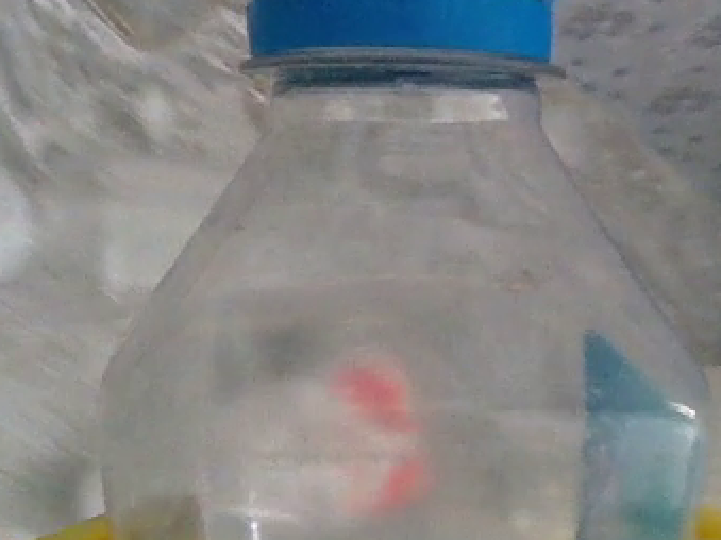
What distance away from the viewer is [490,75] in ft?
0.233

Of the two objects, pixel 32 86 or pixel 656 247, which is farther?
pixel 656 247

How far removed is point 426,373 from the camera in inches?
2.26

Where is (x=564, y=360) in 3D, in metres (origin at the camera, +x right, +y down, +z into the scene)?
(0.015, 0.006, 0.060)

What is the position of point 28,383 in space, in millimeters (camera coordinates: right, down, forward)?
(-116, 39, 295)

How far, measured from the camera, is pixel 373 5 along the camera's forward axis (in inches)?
2.61

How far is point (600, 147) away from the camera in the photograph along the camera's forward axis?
59.3cm

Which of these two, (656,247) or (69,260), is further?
(656,247)

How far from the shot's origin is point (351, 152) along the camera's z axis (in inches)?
2.75

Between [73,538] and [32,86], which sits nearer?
[73,538]

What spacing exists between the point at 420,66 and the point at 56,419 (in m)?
0.266

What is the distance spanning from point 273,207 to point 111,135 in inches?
11.11

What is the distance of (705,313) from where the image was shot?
2.161ft

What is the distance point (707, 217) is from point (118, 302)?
0.538m

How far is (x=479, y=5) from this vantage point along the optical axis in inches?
2.65

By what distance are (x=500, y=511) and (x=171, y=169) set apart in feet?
1.016

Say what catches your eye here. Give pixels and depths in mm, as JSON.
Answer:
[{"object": "blue-capped bottle", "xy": [394, 356], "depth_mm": 58}]

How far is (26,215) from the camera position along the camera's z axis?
0.303m
